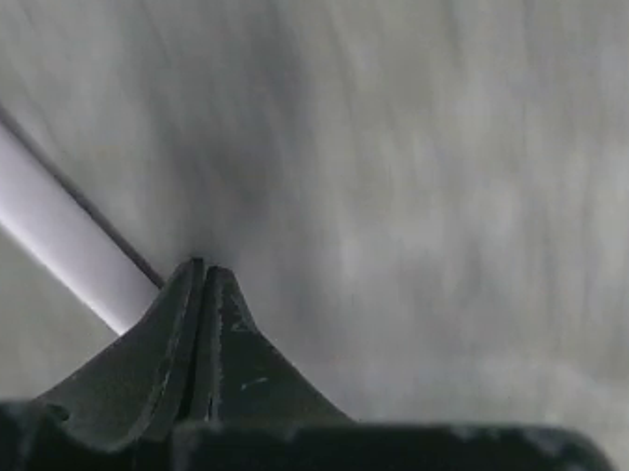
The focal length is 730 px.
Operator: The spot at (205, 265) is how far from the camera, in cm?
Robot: 15.4
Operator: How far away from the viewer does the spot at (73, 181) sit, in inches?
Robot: 5.4
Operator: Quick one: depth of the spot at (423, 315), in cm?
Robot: 17.0
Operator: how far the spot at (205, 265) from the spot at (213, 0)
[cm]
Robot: 5.7
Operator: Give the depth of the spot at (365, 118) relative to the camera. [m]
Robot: 0.138
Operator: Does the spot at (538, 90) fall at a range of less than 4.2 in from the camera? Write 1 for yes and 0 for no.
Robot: 0
